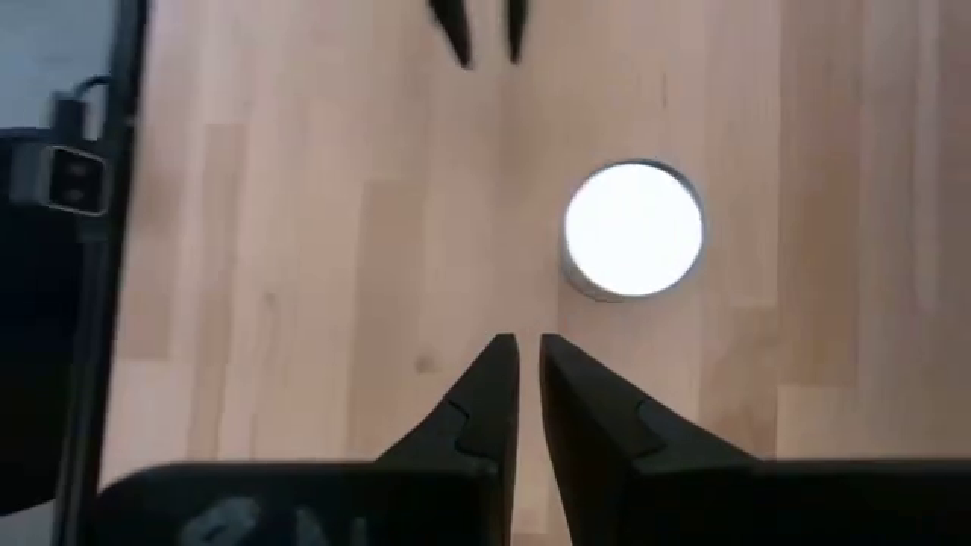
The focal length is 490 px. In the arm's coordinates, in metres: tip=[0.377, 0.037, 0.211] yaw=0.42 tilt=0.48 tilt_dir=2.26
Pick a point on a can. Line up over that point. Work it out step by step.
Can: pixel (634, 228)
Spot straight below the gripper: (547, 332)
Offset right in the image ≈ 0.043 m
Offset up in the image ≈ 0.051 m
Image right, in the arm's axes = (cos(yaw), sin(yaw)) = (cos(0.42), sin(0.42)) = (0.913, 0.408)
Image up, in the arm's axes = (-sin(yaw), cos(yaw)) = (-0.408, 0.913)
Move = offset right * image right + offset up * image up = 0.043 * (0.913, 0.408) + 0.051 * (-0.408, 0.913) = (0.018, 0.064) m
Target = tip + move = (0.377, 0.037) + (0.018, 0.064) = (0.395, 0.101) m
Distance to move = sqrt(0.018^2 + 0.064^2) = 0.066 m
Lined up before moving (within 0.02 m)? 0.066 >= 0.02, so no
